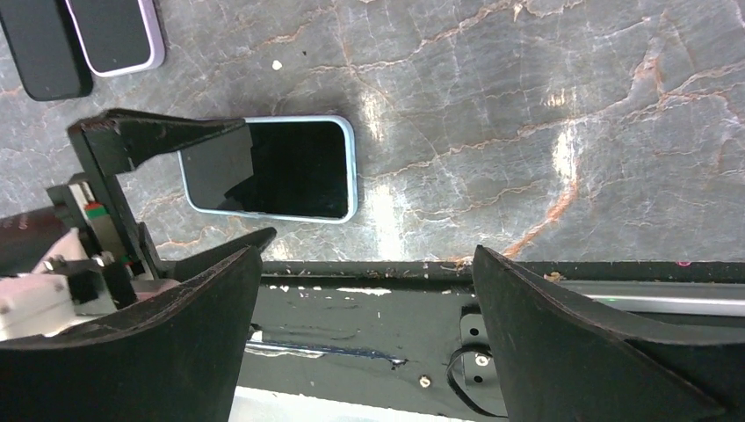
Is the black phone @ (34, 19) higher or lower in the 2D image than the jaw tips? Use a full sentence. In the 2D image, the black phone @ (34, 19) appears higher than the jaw tips.
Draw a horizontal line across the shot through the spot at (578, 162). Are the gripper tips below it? Yes.
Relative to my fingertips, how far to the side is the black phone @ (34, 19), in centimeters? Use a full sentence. To be in line with the black phone @ (34, 19), the fingertips should slide 27.5 cm to the left.
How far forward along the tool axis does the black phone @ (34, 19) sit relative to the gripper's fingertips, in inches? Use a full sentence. The gripper's remaining advance to be level with the black phone @ (34, 19) is 9.5 in.
